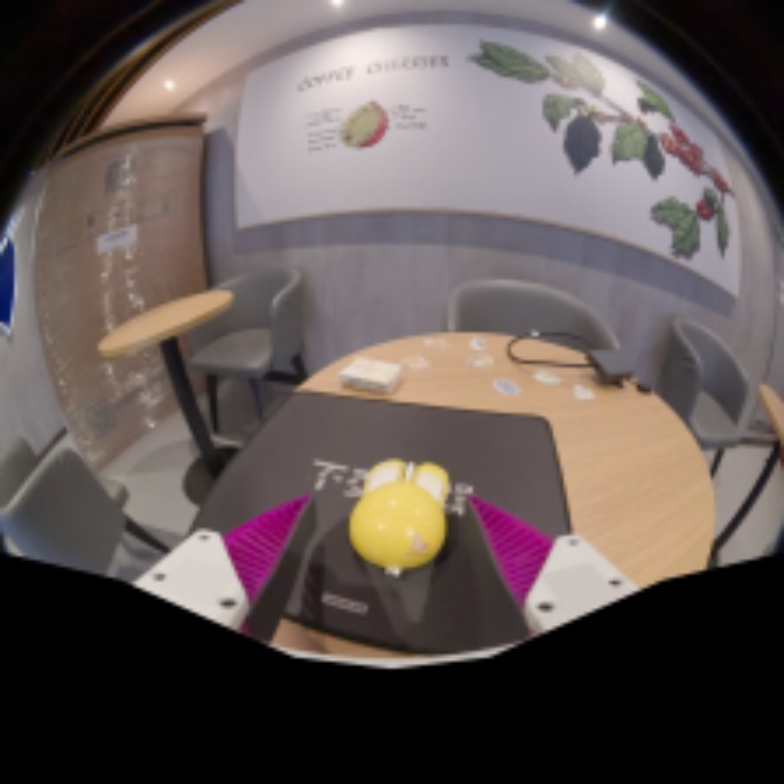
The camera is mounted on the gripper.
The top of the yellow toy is 51 millimeters above the table.
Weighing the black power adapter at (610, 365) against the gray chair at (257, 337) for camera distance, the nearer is the black power adapter.
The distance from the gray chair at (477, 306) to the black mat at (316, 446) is 938 millimeters.
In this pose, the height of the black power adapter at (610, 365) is 36 millimeters.
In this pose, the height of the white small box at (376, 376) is 20 millimeters.
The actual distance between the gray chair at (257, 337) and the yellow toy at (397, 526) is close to 1572 millimeters.
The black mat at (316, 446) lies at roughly 272 millimeters from the camera.
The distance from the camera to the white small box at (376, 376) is 358 millimeters.
